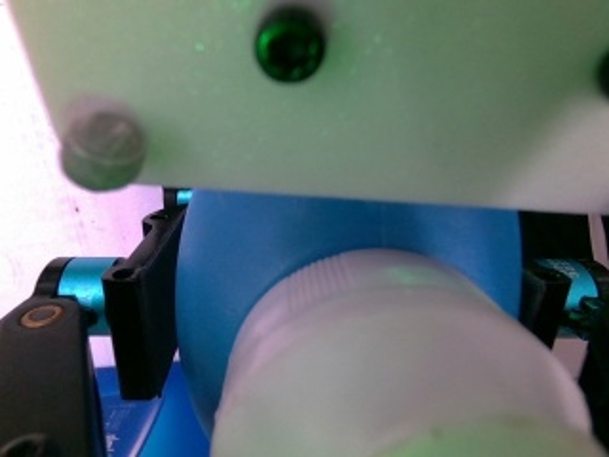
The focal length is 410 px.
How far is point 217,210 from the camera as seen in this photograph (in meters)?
0.082

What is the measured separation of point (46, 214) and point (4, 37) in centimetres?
13.3

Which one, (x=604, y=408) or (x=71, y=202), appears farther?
(x=71, y=202)

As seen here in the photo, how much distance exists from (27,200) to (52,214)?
0.021 meters

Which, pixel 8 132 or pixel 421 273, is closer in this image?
pixel 421 273

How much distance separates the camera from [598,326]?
8.2cm

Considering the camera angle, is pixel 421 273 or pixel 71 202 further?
pixel 71 202

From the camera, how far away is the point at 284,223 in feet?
0.260

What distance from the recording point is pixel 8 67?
0.950 ft

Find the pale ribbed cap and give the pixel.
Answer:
(392, 351)

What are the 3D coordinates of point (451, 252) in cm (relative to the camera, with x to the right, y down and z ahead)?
(2.9, 0.5, 8.3)

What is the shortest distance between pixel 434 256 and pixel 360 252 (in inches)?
0.59

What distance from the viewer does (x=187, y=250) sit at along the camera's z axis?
0.084 m

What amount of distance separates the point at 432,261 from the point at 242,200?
38 millimetres

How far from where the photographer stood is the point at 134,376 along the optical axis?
9.3cm

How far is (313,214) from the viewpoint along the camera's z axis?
0.260ft

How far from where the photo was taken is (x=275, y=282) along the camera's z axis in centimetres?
7.9

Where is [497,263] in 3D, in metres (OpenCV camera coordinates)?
(0.039, 0.007, 0.087)
